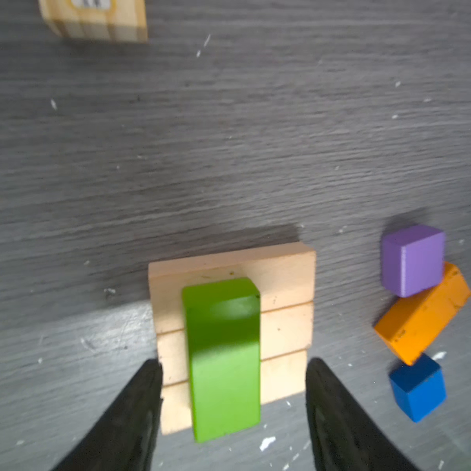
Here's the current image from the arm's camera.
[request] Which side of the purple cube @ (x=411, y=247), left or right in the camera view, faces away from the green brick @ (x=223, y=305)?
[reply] right
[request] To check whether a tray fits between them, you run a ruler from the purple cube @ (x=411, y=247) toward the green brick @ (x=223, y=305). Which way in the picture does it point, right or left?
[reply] left
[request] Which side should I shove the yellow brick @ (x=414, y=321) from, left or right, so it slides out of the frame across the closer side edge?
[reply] left
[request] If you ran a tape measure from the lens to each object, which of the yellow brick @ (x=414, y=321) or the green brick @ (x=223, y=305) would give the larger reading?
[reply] the yellow brick
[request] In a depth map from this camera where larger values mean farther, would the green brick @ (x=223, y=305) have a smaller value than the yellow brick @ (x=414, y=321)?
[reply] yes
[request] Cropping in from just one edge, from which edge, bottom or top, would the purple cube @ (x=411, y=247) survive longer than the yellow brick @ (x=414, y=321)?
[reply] bottom
